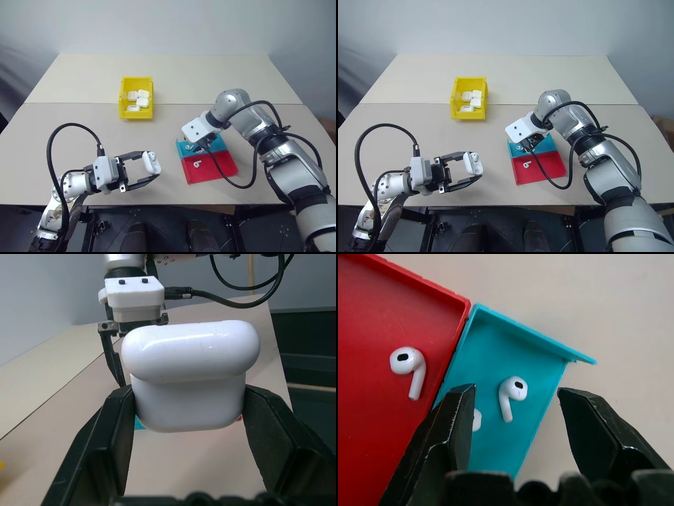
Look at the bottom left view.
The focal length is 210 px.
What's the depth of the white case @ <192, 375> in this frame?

Looks like 7.4 cm.

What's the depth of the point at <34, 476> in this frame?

Looks like 21.6 cm.

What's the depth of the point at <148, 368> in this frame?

Looks like 7.3 cm.

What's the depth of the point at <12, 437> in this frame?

Looks like 29.0 cm.

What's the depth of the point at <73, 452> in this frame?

Looks like 6.1 cm.

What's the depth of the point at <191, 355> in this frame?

Looks like 7.1 cm.

